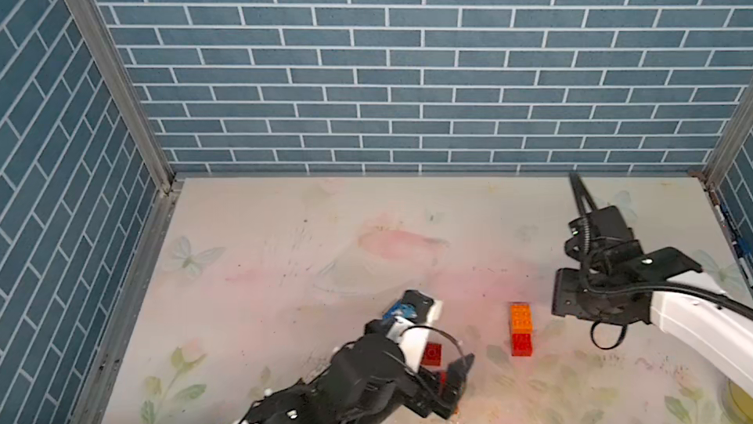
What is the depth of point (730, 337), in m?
0.529
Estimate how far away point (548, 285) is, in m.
1.062
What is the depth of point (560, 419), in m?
0.901
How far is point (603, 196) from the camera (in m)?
1.214
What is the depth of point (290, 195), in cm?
120.7
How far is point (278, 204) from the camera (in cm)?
119.7
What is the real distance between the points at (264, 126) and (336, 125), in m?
0.149
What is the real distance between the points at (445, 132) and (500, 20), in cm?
26.6
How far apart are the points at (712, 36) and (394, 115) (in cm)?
59.7
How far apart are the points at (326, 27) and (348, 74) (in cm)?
9.7
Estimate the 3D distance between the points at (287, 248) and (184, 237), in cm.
20.9
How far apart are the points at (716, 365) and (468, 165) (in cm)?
77.4
